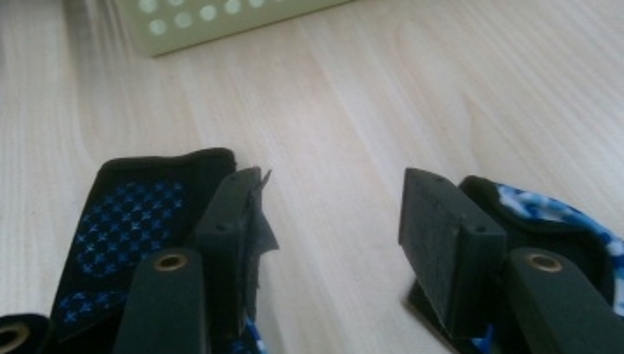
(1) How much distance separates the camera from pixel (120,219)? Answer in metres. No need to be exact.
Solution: 0.17
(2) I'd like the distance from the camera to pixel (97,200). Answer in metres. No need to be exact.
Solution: 0.17
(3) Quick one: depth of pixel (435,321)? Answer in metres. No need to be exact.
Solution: 0.16
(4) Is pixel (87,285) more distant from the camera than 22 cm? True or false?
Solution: false
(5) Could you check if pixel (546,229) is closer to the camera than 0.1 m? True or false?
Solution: false
